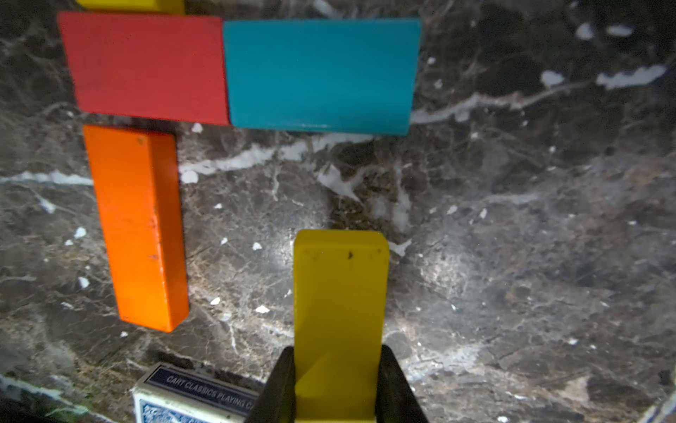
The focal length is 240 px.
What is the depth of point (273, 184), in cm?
10.2
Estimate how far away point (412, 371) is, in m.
0.122
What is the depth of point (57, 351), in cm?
16.0
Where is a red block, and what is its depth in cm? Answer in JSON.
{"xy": [146, 63], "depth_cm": 8.0}
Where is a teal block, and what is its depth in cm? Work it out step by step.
Location: (318, 75)
Opposite edges: (226, 76), (414, 76)
Span in the image = 414 - 226 = 188 px
Actual span ~ 5.9 cm
Depth = focal length * actual span / span in the image = 240 * 5.9 / 188 = 7.5 cm
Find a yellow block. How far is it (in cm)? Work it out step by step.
Location: (341, 260)
Opposite edges: (294, 325), (382, 325)
Span in the image = 382 - 294 = 88 px
Actual span ~ 2.9 cm
Depth = focal length * actual span / span in the image = 240 * 2.9 / 88 = 7.9 cm
